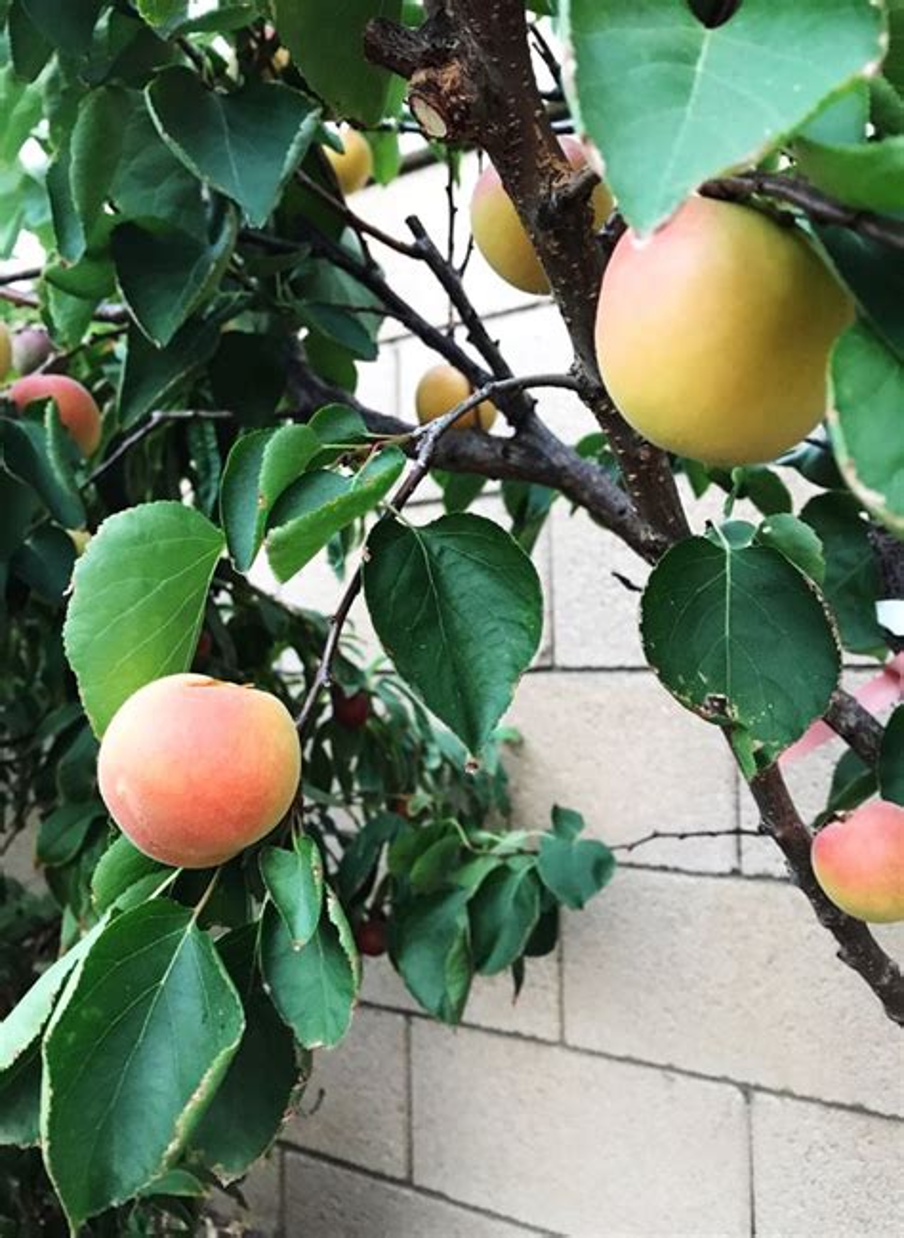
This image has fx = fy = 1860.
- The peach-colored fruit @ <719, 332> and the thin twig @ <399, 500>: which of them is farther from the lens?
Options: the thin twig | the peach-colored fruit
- the thin twig
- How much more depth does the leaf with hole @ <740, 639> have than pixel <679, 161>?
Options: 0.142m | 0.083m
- 0.142m
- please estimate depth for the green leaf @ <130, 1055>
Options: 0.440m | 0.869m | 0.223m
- 0.440m
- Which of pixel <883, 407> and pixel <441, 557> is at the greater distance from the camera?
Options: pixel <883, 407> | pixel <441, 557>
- pixel <441, 557>
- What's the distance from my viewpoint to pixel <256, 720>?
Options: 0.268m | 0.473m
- 0.473m
